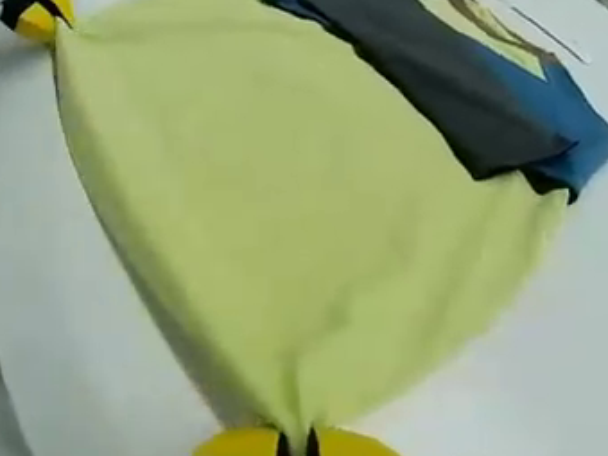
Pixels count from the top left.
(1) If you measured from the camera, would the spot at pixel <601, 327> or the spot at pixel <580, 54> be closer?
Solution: the spot at pixel <601, 327>
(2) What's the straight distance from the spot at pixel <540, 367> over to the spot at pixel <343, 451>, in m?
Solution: 0.111m
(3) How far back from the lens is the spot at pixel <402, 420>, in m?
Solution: 0.125m
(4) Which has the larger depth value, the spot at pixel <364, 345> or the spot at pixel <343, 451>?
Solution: the spot at pixel <364, 345>
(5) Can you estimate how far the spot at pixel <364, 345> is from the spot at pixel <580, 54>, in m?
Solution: 0.464m
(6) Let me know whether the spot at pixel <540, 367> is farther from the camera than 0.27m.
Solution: nope
